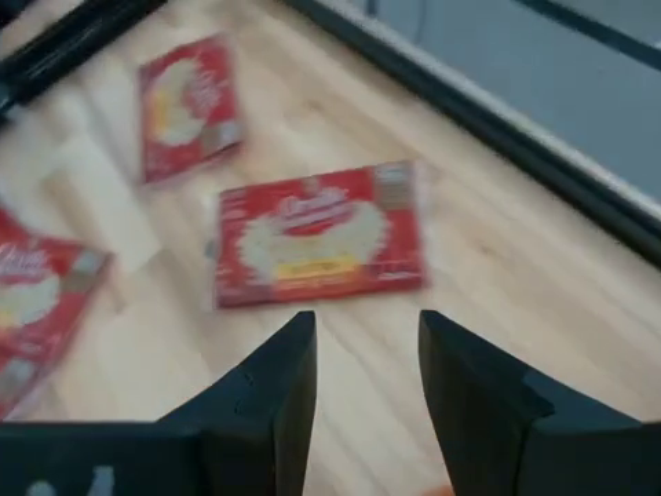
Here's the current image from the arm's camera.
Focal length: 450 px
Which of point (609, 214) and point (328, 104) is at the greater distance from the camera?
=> point (328, 104)
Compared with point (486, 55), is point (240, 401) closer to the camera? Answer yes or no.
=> yes
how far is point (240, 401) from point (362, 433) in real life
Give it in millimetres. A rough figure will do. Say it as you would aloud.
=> two hundred fifty millimetres
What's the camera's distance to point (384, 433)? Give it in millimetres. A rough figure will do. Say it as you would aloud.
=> two hundred eighty-six millimetres
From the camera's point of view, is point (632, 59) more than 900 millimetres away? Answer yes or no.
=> yes
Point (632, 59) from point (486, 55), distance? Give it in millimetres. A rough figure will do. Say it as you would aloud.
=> four hundred fifty millimetres
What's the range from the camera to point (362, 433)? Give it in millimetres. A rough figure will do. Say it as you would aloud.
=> two hundred eighty-nine millimetres
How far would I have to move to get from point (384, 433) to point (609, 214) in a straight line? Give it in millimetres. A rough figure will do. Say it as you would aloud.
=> two hundred thirteen millimetres
